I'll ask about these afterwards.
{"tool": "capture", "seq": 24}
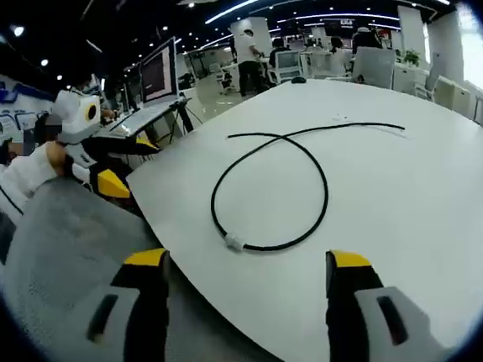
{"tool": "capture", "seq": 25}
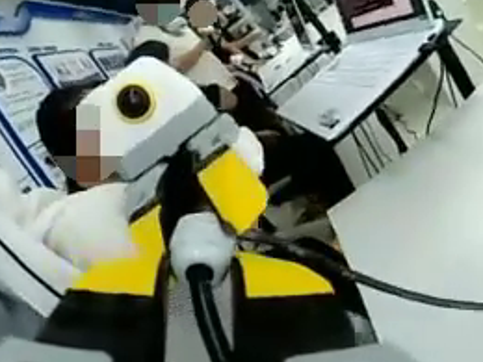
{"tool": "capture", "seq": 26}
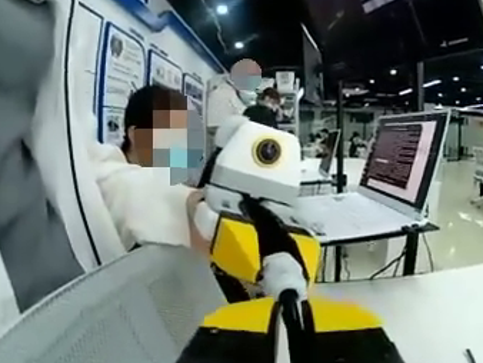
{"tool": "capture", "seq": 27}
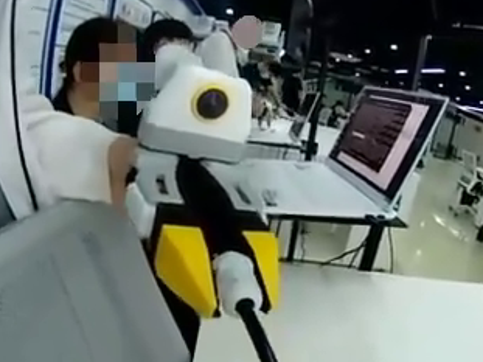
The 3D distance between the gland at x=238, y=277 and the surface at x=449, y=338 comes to 518 millimeters.
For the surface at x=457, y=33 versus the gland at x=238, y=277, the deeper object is the surface at x=457, y=33.
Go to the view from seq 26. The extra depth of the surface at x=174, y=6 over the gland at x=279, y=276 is 2755 millimeters.
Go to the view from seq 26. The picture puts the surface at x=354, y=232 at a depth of 560 millimeters.
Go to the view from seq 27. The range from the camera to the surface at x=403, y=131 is 600 millimeters.
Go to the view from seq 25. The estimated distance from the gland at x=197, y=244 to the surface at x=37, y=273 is 243 millimeters.
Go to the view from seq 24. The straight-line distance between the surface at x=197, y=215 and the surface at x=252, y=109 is 453 millimeters.
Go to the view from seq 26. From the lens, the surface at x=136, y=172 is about 352 millimeters away.
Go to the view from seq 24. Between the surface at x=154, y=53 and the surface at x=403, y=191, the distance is 991 millimeters.
